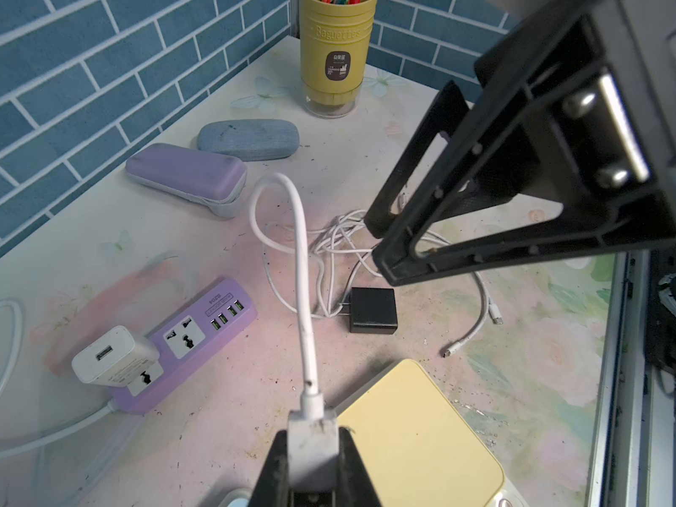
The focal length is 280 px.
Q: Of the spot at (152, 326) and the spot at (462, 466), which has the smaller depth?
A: spot at (462, 466)
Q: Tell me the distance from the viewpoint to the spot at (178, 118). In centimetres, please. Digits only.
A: 49.6
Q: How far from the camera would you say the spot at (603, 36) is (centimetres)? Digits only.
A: 7.6
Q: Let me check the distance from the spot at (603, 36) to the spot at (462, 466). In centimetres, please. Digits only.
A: 28.8
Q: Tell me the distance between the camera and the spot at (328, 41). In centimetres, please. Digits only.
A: 42.7
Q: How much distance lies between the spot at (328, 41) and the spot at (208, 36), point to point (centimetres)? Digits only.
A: 22.5
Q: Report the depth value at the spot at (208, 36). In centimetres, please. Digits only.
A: 48.8
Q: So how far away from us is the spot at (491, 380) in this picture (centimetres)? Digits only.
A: 32.6
